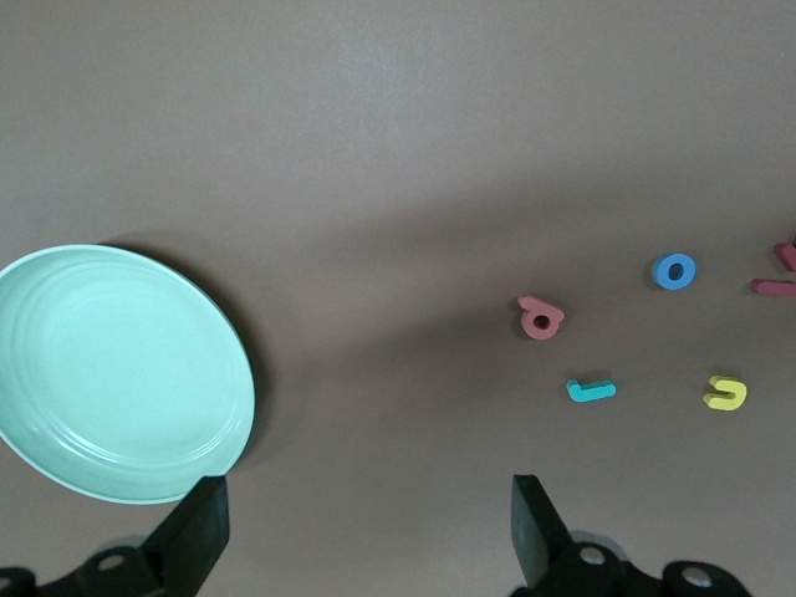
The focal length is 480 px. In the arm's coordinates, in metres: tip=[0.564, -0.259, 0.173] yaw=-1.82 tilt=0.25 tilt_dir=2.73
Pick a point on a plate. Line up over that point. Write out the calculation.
Plate: at (128, 384)
Going straight down, the gripper lands at: (396, 309)
Gap right in the image ≈ -0.198 m
Gap up in the image ≈ -0.054 m
Image right, in the arm's axes = (cos(yaw), sin(yaw)) = (cos(-1.82), sin(-1.82)) = (-0.247, -0.969)
Image up, in the arm's axes = (-sin(yaw), cos(yaw)) = (0.969, -0.247)
Move = gap right × image right + gap up × image up = -0.198 × (-0.247, -0.969) + (-0.054) × (0.969, -0.247) = (-0.003, 0.205) m
Goal = tip + move = (0.564, -0.259) + (-0.003, 0.205) = (0.561, -0.054) m
Distance to move = √((-0.003)² + 0.205²) = 0.205 m
Lined up to begin with (within 0.02 m)? 0.205 ≥ 0.02, so no
